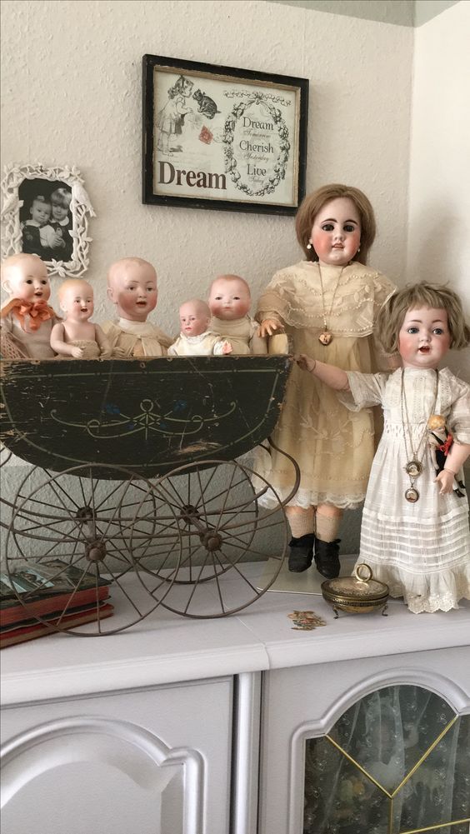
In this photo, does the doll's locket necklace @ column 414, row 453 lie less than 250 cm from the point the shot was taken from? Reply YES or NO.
YES.

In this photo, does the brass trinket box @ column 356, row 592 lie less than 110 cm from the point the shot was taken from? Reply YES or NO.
NO.

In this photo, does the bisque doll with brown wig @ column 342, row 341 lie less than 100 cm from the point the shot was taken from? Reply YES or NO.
NO.

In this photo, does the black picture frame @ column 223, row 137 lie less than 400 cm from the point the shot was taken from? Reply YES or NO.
YES.

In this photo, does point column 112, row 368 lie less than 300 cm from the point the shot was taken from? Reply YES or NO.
YES.

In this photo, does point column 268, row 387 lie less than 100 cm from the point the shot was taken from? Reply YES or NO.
NO.

